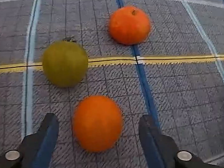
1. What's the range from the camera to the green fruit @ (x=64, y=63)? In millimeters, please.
142 millimeters
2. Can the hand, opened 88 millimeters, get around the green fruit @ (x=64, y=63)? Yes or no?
yes
